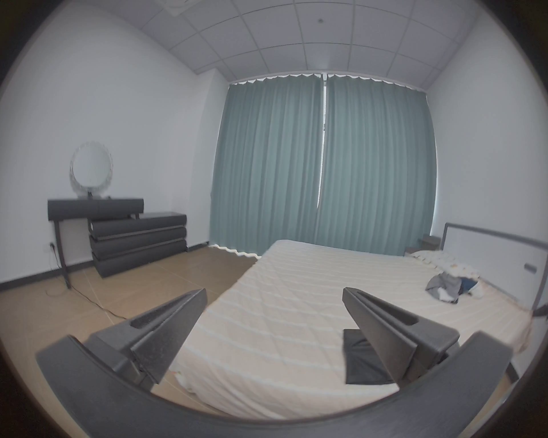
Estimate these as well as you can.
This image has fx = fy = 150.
From the surface at x=265, y=89 to the surface at x=243, y=188 it is 1.7 m.
From the surface at x=283, y=218 to the surface at x=313, y=336 it is 1.7 m.
From the surface at x=337, y=150 to the surface at x=336, y=316 it is 1.9 m.
